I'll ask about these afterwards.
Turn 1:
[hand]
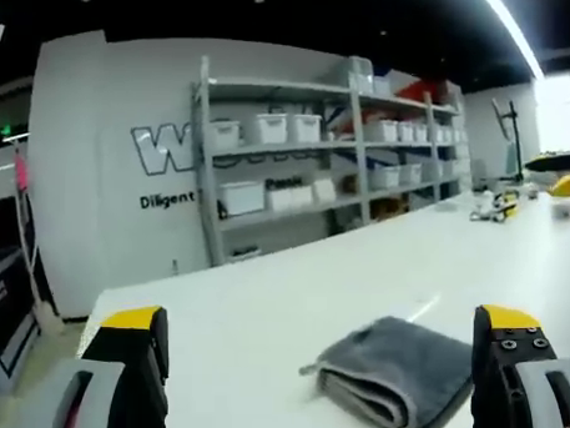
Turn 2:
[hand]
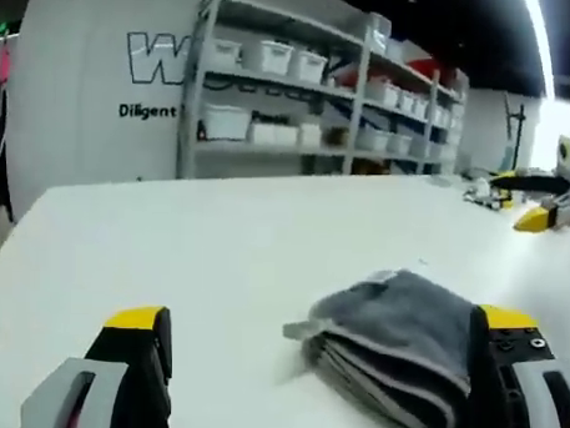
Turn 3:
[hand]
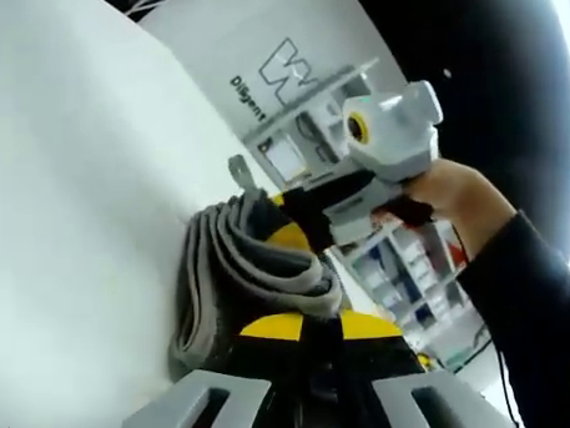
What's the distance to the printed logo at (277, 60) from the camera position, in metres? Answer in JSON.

{"value_m": 2.3}

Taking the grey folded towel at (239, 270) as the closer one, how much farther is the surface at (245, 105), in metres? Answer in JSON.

{"value_m": 2.3}

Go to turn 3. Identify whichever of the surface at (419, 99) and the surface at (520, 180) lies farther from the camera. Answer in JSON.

{"value": "surface at (520, 180)"}

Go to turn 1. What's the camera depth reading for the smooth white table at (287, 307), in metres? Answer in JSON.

{"value_m": 0.6}

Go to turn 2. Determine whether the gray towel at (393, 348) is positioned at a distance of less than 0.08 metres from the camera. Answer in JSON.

{"value": false}

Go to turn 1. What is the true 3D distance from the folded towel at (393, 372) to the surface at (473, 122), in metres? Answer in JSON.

{"value_m": 6.0}

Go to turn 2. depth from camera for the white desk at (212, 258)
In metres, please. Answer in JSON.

{"value_m": 0.4}

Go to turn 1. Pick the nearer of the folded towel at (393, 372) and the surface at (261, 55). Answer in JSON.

{"value": "folded towel at (393, 372)"}

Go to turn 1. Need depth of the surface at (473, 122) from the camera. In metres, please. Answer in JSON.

{"value_m": 4.3}

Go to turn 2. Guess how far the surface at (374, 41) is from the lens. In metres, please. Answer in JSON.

{"value_m": 2.1}

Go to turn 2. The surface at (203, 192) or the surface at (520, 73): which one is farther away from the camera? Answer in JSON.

{"value": "surface at (520, 73)"}

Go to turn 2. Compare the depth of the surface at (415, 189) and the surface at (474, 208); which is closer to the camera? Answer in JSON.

{"value": "surface at (474, 208)"}

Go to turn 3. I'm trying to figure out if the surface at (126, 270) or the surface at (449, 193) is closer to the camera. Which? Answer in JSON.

{"value": "surface at (126, 270)"}

